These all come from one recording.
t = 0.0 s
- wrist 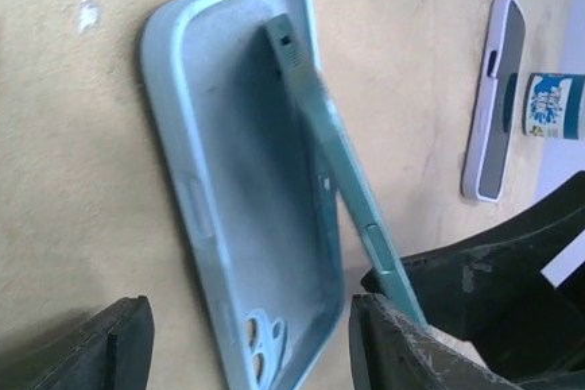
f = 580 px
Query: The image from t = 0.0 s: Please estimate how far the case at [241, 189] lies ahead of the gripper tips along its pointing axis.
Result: Around 2.0 inches.
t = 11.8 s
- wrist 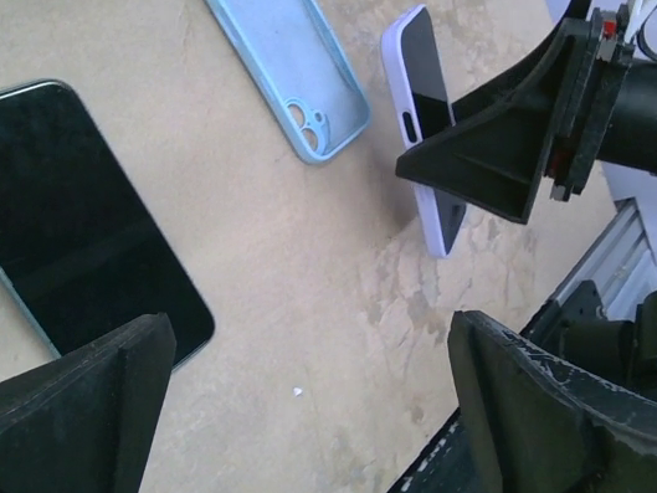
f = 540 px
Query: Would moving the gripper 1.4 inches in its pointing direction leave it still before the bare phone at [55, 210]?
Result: Yes.
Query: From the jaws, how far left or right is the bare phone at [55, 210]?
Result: 4.7 inches to the left.
